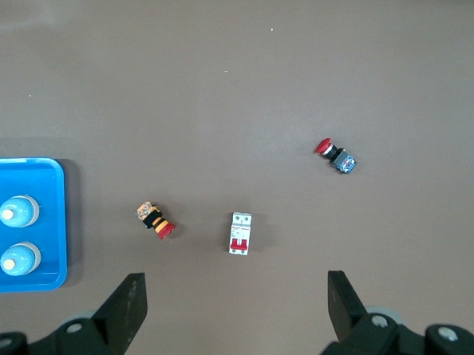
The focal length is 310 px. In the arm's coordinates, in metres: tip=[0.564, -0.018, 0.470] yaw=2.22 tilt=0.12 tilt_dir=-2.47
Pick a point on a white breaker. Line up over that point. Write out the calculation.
White breaker: pixel (242, 219)
Spot straight below the gripper: (250, 194)
Error right in the picture ≈ -0.016 m
Error up in the picture ≈ -0.043 m
Picture right, in the arm's axes = (cos(yaw), sin(yaw)) = (cos(2.22), sin(2.22)) = (-0.605, 0.797)
Picture up, in the arm's axes = (-sin(yaw), cos(yaw)) = (-0.797, -0.605)
Move = error right × picture right + error up × picture up = -0.016 × (-0.605, 0.797) + (-0.043) × (-0.797, -0.605) = (0.044, 0.013) m
Target = tip + move = (0.564, -0.018) + (0.044, 0.013) = (0.608, -0.005) m
Distance to move = √(0.044² + 0.013²) = 0.046 m
Lined up before the move (within 0.02 m)? 0.046 ≥ 0.02, so no
